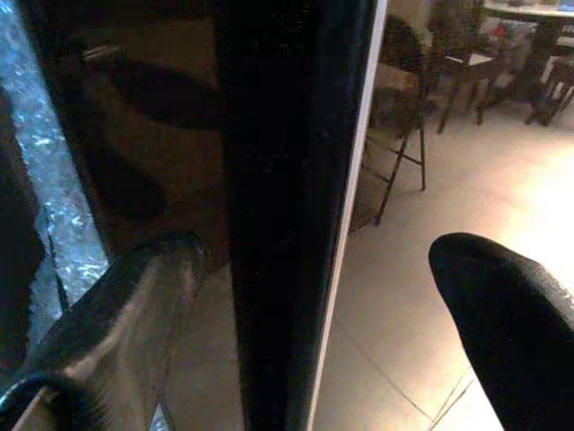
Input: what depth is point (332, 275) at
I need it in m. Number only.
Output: 0.128
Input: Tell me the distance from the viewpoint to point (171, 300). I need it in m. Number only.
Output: 0.075
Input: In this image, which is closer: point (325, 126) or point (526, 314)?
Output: point (526, 314)
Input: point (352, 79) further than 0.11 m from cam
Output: no
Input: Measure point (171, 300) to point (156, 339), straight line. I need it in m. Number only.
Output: 0.009
